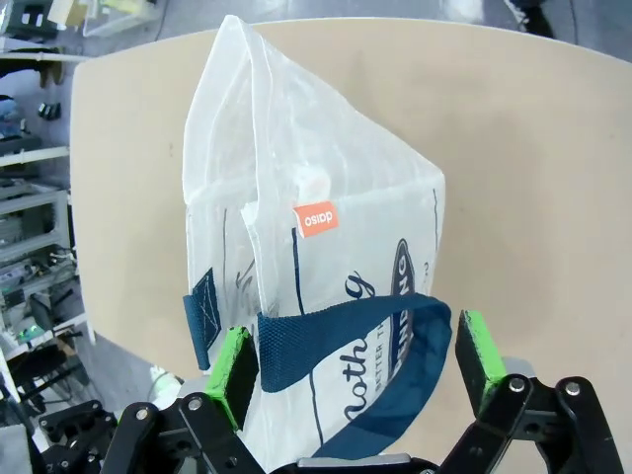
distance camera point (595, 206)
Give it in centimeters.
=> About 30.2 centimeters from the camera.
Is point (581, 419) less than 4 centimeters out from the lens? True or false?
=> False
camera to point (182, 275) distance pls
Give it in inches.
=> About 23.2 inches.
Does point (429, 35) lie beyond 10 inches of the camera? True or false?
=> True
